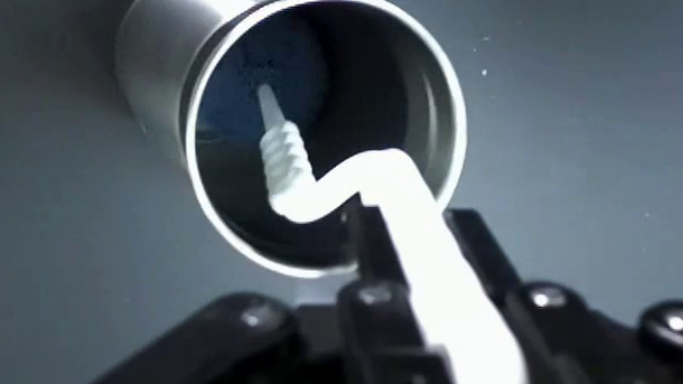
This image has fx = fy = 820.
(1) How far do you reckon the white brush at 401,193 is from the surface at 132,269 (centimeters)? Leave out the unit.
Solution: 32.6
(2) Can you tell how far the surface at 572,146 is from the camera (centimeters)? Leave out the unit.
Solution: 53.8
(3) Depth reading at the white brush at 401,193 (centimeters)? Leave out the unit.
Solution: 17.4
